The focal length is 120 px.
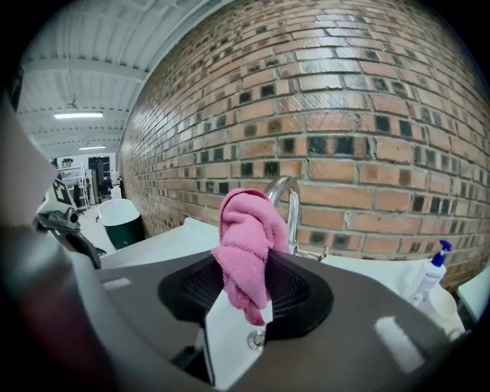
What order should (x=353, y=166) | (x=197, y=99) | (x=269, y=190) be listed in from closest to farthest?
1. (x=269, y=190)
2. (x=353, y=166)
3. (x=197, y=99)

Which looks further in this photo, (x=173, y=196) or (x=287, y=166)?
(x=173, y=196)

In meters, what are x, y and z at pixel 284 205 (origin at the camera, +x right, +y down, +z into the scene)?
(0.106, 0.032, 0.314)

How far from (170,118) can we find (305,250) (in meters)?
0.932

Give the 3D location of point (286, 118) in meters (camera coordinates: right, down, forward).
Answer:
(0.108, -0.203, 0.268)

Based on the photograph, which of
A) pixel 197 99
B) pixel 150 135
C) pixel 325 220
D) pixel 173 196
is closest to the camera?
pixel 325 220

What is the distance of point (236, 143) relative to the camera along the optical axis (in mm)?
358

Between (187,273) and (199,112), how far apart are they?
574 mm

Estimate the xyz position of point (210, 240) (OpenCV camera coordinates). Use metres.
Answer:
(-0.145, 0.188, 0.436)

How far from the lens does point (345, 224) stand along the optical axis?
0.773 ft

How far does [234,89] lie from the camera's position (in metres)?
0.326

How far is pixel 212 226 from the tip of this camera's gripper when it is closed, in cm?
41.1

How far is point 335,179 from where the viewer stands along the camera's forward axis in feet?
0.776

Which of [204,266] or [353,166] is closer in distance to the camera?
[204,266]

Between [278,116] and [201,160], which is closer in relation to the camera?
[278,116]

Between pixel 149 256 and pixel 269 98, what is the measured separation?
67.3 centimetres

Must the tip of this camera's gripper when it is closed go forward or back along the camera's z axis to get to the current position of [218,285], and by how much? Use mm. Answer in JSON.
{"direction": "back", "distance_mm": 26}

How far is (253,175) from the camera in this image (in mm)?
347

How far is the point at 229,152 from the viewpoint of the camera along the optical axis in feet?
1.237

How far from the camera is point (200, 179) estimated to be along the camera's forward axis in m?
0.476

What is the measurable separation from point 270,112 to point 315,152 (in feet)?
0.552

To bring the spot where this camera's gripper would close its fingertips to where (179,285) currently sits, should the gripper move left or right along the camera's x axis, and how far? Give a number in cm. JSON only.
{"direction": "left", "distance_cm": 2.7}

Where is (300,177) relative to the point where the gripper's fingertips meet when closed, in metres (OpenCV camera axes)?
(0.146, -0.095, 0.174)

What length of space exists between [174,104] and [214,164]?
1.734 ft

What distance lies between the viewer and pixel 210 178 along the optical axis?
44.4cm

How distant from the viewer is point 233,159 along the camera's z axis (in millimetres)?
372

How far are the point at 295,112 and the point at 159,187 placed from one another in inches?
37.22
